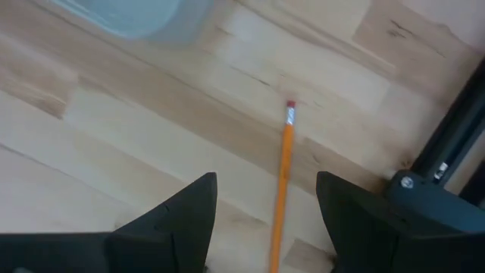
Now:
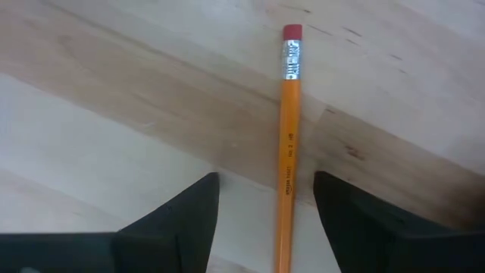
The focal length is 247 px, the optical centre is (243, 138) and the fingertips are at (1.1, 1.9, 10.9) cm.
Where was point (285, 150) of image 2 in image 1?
[285, 156]
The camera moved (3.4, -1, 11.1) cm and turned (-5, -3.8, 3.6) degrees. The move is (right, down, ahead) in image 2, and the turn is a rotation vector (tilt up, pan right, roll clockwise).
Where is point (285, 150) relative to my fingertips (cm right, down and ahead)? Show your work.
In image 1: (285, 156)
Lens distortion: small, but there's too little parallax to triangulate reliably
Estimated depth ~ 10.2 cm
Right of the camera = (x - centre x) * depth / focal length = (285 - 243) * 10.2 / 247 = 1.7 cm
Down from the camera = (y - centre y) * depth / focal length = (150 - 138) * 10.2 / 247 = 0.5 cm
Offset = (right, down, depth) - fingertips = (1.7, 0.5, 10.2) - (1.1, 1.9, 10.9) = (0.6, -1.4, -0.7) cm
Between the fingers? maybe
